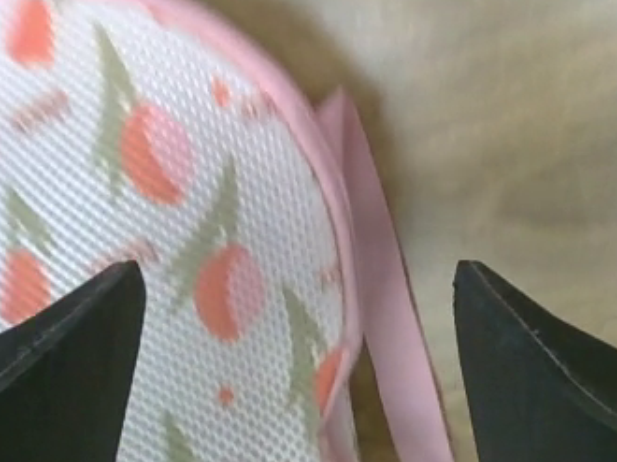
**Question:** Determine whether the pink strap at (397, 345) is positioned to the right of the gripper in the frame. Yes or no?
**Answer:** yes

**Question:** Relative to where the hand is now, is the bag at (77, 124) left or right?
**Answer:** left

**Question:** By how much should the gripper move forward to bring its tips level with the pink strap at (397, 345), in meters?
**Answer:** 0.043 m

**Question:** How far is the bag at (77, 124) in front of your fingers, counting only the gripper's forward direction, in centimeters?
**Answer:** 7.4 cm

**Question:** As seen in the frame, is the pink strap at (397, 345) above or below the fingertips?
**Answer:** below

